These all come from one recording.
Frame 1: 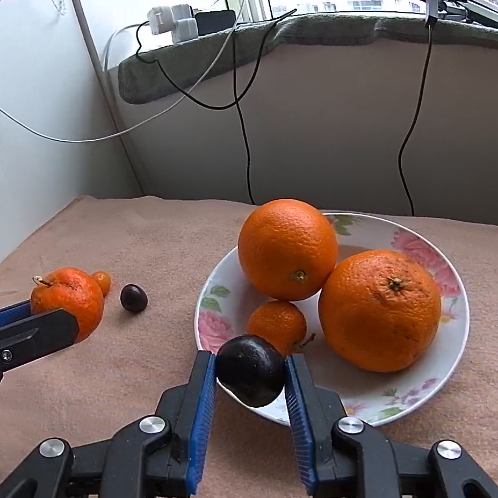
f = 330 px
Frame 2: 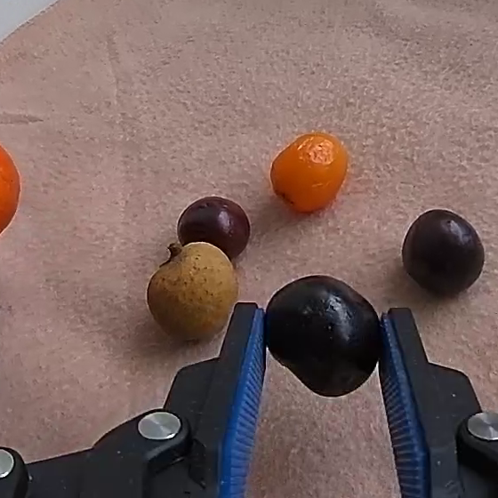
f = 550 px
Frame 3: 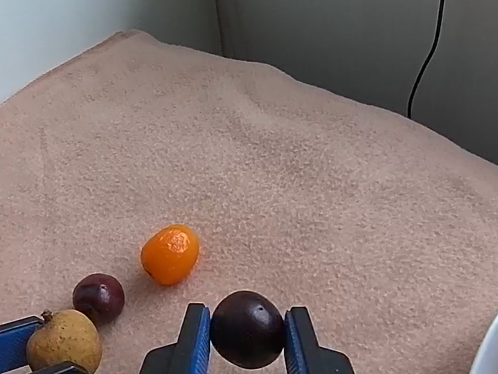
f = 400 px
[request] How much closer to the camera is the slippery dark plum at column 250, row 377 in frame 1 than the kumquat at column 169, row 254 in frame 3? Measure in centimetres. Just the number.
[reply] 6.4
